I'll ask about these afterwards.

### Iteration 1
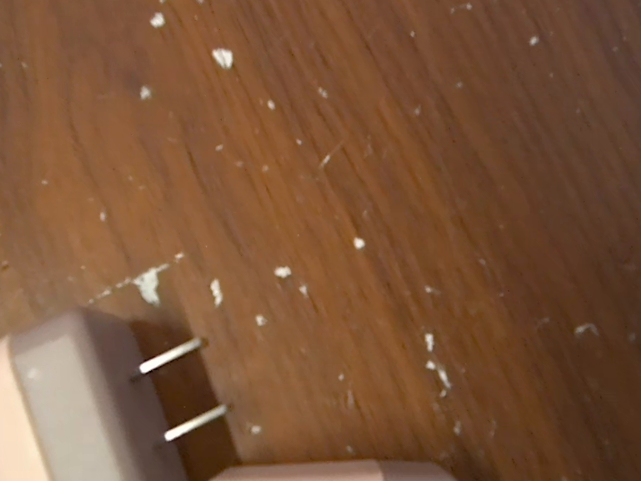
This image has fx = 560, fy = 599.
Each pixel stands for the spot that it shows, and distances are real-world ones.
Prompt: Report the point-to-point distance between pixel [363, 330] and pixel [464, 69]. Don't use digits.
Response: Sixty-four millimetres

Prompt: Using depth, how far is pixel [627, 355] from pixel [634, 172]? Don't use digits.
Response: Forty millimetres

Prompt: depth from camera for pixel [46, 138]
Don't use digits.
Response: One hundred thirty-two millimetres


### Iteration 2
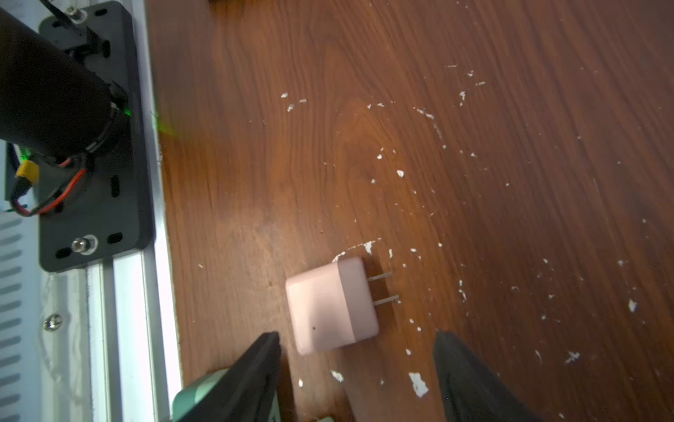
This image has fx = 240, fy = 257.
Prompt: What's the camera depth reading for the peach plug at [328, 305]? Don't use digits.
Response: One hundred twenty-nine millimetres

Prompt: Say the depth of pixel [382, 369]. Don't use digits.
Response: One hundred forty-seven millimetres

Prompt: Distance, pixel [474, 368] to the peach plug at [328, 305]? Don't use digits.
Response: Seventy-five millimetres

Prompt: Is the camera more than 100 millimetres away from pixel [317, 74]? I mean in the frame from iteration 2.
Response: Yep


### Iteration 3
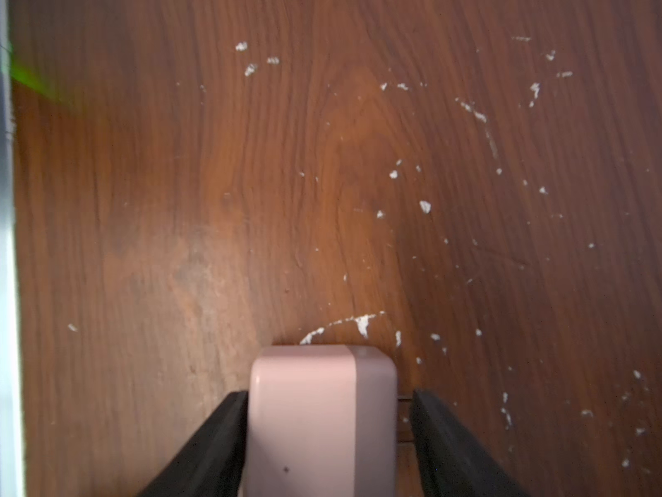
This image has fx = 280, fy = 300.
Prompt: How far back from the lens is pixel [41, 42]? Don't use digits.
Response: One hundred eighteen millimetres

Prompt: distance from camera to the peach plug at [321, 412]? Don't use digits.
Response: Seventy-five millimetres


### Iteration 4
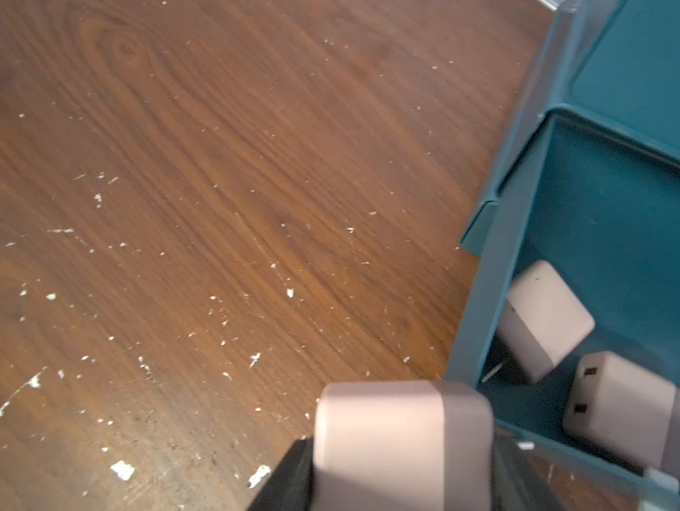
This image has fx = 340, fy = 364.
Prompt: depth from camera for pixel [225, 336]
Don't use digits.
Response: Two hundred sixty-three millimetres

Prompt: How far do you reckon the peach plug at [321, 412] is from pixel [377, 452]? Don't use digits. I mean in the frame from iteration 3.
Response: Eighteen millimetres

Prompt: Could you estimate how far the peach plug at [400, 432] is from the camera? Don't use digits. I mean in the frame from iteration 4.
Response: Seventy-six millimetres


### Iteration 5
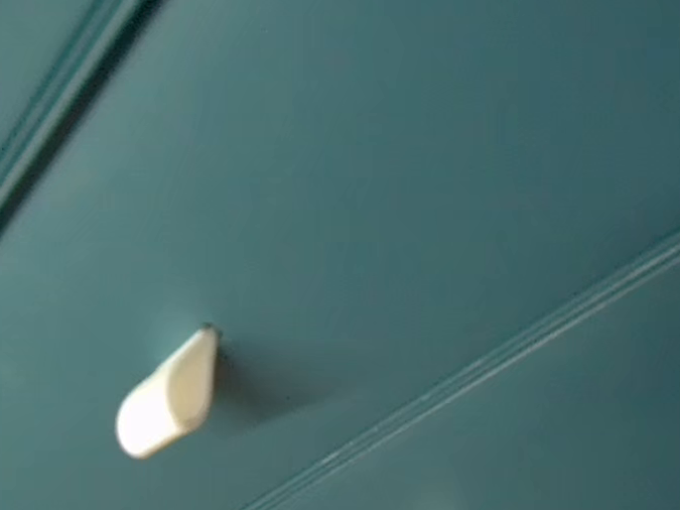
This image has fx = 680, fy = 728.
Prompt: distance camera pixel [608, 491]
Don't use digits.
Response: One hundred thirty-three millimetres

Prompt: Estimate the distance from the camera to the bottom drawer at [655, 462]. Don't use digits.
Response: One hundred twenty-eight millimetres

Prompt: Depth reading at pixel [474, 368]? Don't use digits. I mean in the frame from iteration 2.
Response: Seventy-one millimetres


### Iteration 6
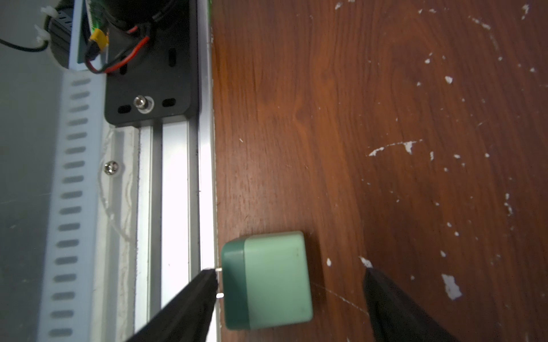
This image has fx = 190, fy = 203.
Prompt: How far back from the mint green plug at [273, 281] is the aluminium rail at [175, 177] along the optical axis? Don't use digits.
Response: Forty-five millimetres

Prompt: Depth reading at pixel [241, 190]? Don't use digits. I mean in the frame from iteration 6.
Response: One hundred thirty-six millimetres

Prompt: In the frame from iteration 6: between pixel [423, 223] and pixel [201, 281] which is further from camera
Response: Pixel [423, 223]

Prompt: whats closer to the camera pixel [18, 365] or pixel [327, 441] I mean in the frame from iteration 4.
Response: Pixel [327, 441]

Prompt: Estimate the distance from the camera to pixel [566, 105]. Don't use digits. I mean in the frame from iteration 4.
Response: One hundred twenty-eight millimetres

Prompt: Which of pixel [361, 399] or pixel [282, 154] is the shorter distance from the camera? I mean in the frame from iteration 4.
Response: Pixel [361, 399]

